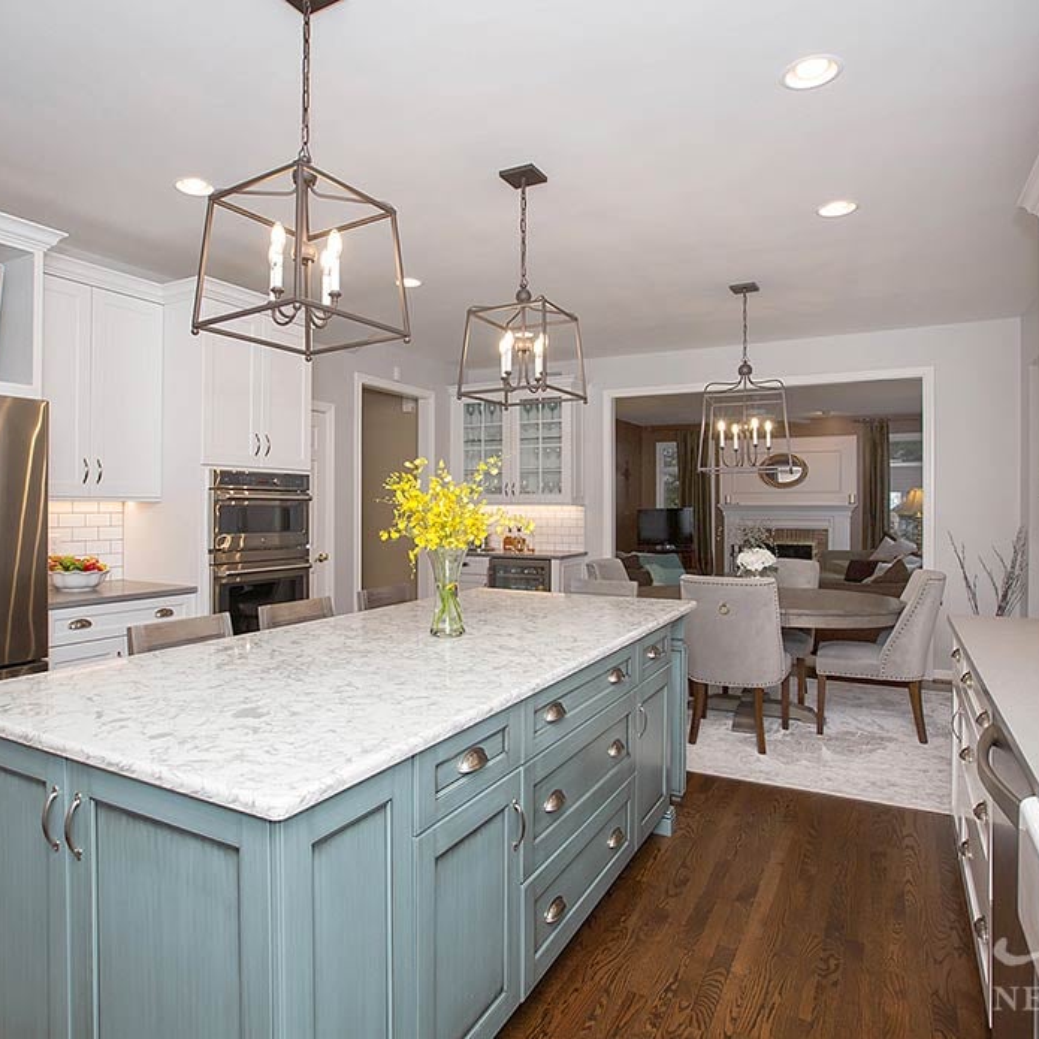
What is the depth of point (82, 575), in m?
3.965
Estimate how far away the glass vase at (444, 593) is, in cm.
261.3
